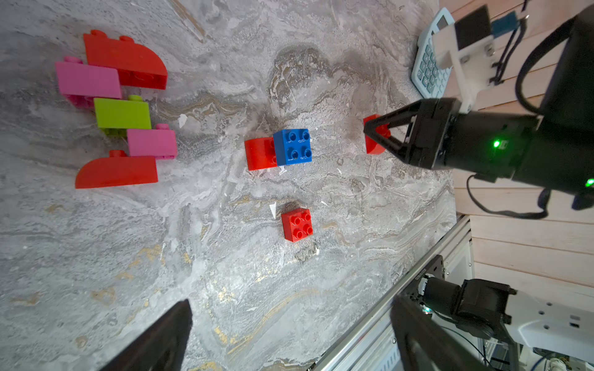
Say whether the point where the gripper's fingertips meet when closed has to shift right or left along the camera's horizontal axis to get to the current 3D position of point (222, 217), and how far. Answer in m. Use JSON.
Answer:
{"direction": "left", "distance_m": 0.073}

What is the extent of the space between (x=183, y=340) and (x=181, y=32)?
23.6 cm

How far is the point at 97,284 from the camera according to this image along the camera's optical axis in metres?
0.169

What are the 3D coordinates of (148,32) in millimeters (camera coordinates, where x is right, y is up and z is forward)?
(-126, 131, 184)

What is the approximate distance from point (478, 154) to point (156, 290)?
32.0cm

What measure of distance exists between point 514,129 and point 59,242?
379 millimetres

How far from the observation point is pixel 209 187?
215 mm

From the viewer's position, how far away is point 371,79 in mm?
354

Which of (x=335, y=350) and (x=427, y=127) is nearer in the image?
(x=427, y=127)

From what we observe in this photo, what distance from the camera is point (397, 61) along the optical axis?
0.394 m

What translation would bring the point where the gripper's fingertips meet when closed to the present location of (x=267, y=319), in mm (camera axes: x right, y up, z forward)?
(-30, -97, 159)

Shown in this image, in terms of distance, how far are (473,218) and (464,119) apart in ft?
1.913

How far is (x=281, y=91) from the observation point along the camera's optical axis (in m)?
0.259

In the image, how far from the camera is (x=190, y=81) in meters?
0.203

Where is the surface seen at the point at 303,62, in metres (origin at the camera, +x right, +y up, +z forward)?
(0.015, 0.159, 0.276)

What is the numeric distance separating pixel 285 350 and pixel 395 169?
0.337 metres

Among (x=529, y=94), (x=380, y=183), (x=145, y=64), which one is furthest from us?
(x=529, y=94)

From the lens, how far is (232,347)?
0.759 feet

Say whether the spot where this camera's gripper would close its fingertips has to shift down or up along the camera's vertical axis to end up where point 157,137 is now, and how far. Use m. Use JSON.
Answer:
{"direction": "up", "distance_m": 0.089}

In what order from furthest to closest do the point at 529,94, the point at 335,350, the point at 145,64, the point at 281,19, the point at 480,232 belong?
the point at 480,232, the point at 529,94, the point at 335,350, the point at 281,19, the point at 145,64

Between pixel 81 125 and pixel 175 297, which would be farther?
pixel 175 297

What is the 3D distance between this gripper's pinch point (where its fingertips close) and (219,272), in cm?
15.1

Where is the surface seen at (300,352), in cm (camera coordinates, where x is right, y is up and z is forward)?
(1.3, -20.8, 28.3)

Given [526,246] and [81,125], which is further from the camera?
[526,246]

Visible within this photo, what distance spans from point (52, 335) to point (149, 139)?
156mm

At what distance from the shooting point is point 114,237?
0.174 meters

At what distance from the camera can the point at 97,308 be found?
169 millimetres
